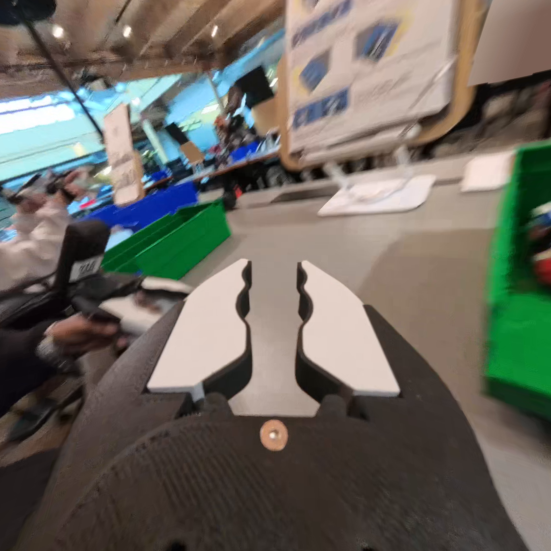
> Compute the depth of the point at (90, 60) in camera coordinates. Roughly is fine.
Approximately 463 cm.
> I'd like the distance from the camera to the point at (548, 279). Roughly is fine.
Close to 22 cm.
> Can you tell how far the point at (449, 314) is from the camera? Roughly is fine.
The camera is 24 cm from the point at (449, 314).
